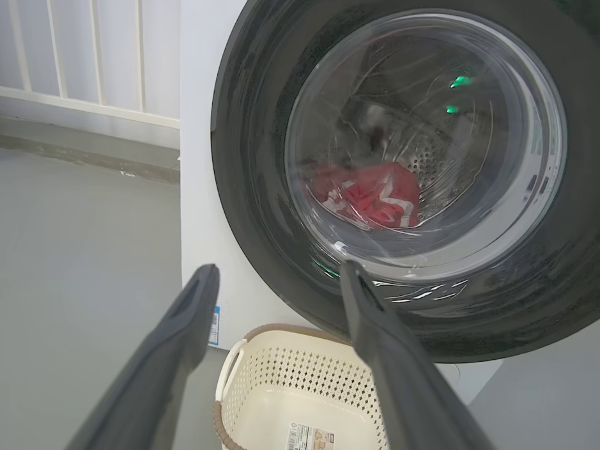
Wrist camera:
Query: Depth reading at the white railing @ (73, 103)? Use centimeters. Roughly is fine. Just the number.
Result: 104
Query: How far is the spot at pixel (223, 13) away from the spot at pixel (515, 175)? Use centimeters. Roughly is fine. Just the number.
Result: 40
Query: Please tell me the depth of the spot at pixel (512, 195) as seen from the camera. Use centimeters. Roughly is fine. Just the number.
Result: 40
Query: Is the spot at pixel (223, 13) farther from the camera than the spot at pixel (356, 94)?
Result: No
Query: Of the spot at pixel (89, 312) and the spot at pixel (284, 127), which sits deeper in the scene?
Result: spot at pixel (89, 312)
